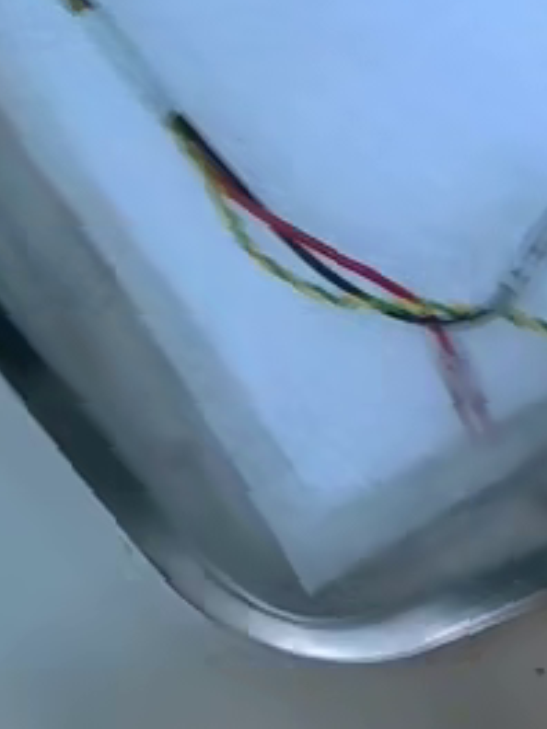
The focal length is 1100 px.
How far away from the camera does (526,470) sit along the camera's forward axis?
206 mm

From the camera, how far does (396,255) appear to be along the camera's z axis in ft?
0.681

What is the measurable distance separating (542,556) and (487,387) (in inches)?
1.47

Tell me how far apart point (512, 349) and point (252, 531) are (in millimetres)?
64

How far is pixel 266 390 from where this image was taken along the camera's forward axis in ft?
0.751

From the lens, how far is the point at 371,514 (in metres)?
0.225

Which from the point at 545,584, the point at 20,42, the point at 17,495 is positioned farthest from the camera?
the point at 17,495

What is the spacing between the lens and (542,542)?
19.0cm

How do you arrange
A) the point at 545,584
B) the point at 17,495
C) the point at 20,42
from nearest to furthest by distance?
the point at 545,584, the point at 20,42, the point at 17,495

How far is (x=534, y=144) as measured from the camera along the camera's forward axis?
191 millimetres

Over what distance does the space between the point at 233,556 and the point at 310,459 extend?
27mm

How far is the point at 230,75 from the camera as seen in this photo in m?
0.204

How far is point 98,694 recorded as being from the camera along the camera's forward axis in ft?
0.937

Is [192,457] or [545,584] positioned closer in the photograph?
[545,584]

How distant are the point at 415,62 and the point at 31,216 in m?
0.083

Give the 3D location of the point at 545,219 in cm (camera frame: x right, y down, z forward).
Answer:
(5.0, -2.7, 19.5)

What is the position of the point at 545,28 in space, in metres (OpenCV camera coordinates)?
(0.047, -0.058, 0.182)

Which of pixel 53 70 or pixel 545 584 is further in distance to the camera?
pixel 53 70

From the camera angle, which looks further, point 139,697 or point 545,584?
point 139,697

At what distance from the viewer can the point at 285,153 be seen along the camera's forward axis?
20.6 centimetres

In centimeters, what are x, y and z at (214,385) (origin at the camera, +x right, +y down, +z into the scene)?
(-1.2, 0.4, 23.2)

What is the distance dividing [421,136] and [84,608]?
0.482ft

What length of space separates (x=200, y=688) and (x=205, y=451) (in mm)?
74
